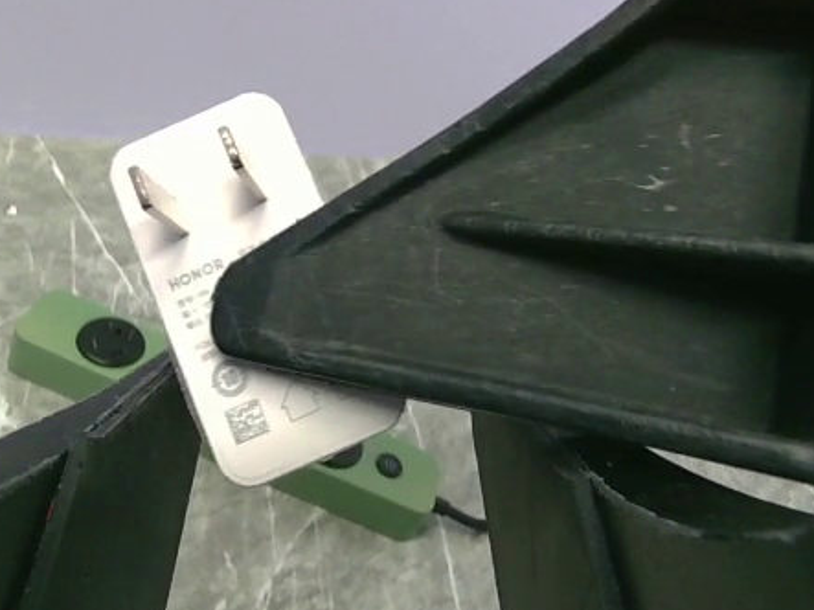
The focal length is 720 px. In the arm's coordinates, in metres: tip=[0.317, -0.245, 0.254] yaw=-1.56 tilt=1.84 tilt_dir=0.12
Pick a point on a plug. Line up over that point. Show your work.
Plug: pixel (195, 223)
Where the gripper would land: below the image
Error right in the image ≈ -0.035 m
Error up in the image ≈ -0.021 m (as if seen from straight overhead; perspective puts the point's pixel above the landing spot)
Image right, in the arm's axes = (cos(yaw), sin(yaw)) = (cos(-1.56), sin(-1.56)) = (0.011, -1.000)
Image up, in the arm's axes = (-sin(yaw), cos(yaw)) = (1.000, 0.011)
Move = error right × image right + error up × image up = -0.035 × (0.011, -1.000) + (-0.021) × (1.000, 0.011) = (-0.021, 0.035) m
Goal = tip + move = (0.317, -0.245) + (-0.021, 0.035) = (0.296, -0.210) m
Length of the move = √((-0.021)² + 0.035²) = 0.041 m
Lined up to begin with (within 0.02 m)? 0.041 ≥ 0.02, so no
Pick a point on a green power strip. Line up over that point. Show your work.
Green power strip: pixel (85, 346)
Where the gripper would land: below the image
Error right in the image ≈ -0.078 m
Error up in the image ≈ 0.184 m
Image right, in the arm's axes = (cos(yaw), sin(yaw)) = (cos(-1.56), sin(-1.56)) = (0.011, -1.000)
Image up, in the arm's axes = (-sin(yaw), cos(yaw)) = (1.000, 0.011)
Move = error right × image right + error up × image up = -0.078 × (0.011, -1.000) + 0.184 × (1.000, 0.011) = (0.183, 0.080) m
Goal = tip + move = (0.317, -0.245) + (0.183, 0.080) = (0.500, -0.165) m
Length of the move = √(0.183² + 0.080²) = 0.200 m
Lined up to begin with (within 0.02 m)? 0.200 ≥ 0.02, so no
